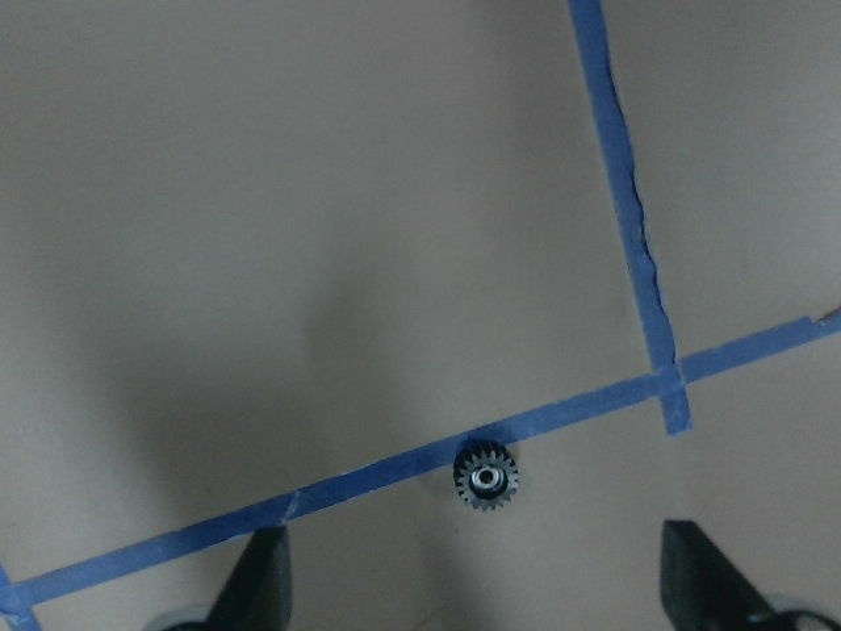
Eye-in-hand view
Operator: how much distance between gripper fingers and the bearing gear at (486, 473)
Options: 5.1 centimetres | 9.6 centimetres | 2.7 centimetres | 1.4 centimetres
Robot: 5.1 centimetres
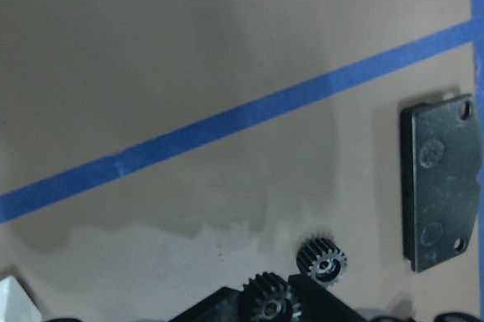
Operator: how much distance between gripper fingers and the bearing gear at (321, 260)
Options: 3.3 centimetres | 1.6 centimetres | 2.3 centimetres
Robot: 3.3 centimetres
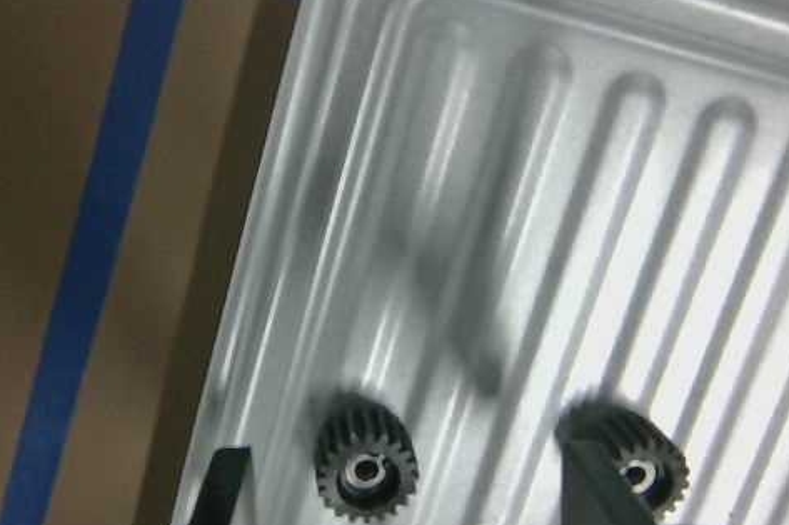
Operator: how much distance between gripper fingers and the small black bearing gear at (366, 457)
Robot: 1.0 centimetres
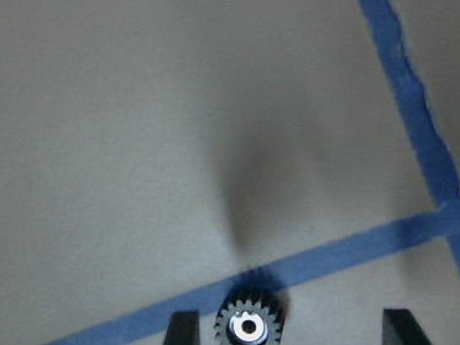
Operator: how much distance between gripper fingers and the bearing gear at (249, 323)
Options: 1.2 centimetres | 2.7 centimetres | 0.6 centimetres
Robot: 2.7 centimetres
